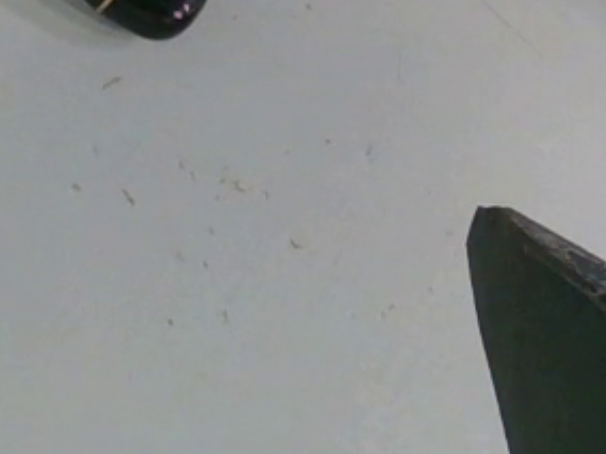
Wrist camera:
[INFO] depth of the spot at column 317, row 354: 32.8 cm
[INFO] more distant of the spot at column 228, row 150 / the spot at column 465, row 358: the spot at column 465, row 358
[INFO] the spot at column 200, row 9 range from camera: 31.2 cm
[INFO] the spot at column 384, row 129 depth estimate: 35.1 cm
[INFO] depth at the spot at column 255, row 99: 32.1 cm
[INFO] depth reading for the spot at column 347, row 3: 34.6 cm
